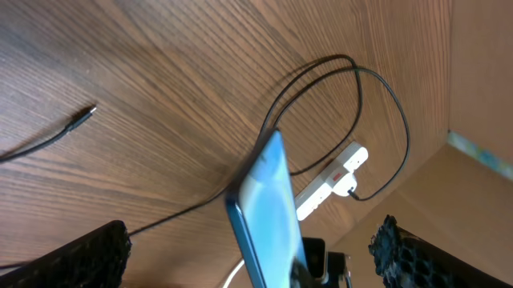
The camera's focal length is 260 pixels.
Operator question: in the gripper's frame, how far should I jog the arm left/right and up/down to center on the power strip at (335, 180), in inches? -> right: 5.9, down: 8.4
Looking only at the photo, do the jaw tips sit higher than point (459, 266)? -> yes
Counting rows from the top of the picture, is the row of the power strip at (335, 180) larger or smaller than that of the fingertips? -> smaller
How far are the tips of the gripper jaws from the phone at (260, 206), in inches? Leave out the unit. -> 1.5
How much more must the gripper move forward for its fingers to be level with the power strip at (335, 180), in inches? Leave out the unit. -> 13.8
